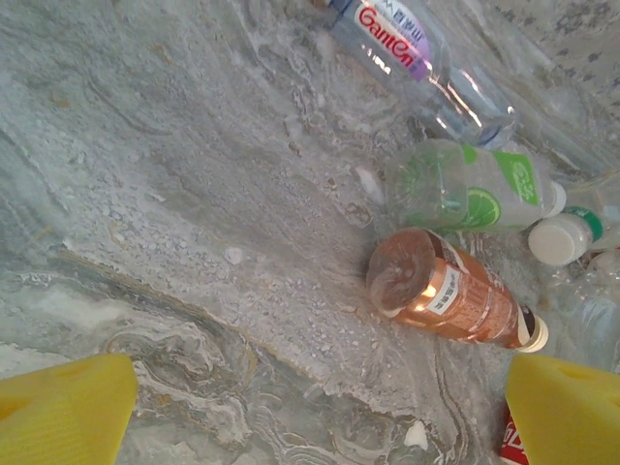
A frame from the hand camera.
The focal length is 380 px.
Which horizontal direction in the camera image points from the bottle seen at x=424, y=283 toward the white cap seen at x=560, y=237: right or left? right
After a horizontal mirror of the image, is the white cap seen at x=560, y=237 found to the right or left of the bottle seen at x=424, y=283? left
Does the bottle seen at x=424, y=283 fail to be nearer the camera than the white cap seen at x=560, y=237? no
